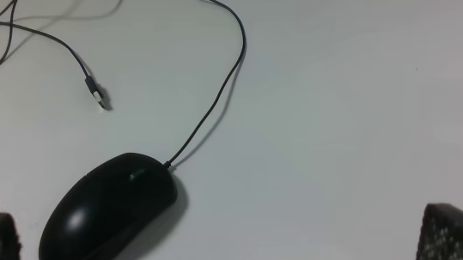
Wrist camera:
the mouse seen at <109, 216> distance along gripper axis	214 millimetres
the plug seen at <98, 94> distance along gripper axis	346 millimetres
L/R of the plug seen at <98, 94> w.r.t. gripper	left
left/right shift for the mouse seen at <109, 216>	60 millimetres to the left
